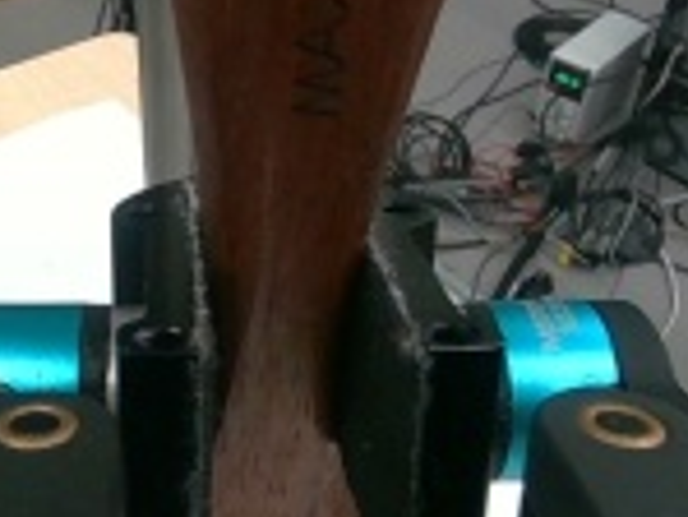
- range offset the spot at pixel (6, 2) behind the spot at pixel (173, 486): 77 inches.
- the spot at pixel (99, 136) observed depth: 25 inches.
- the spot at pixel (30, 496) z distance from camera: 2 inches.
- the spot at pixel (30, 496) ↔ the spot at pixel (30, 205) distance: 22 inches.
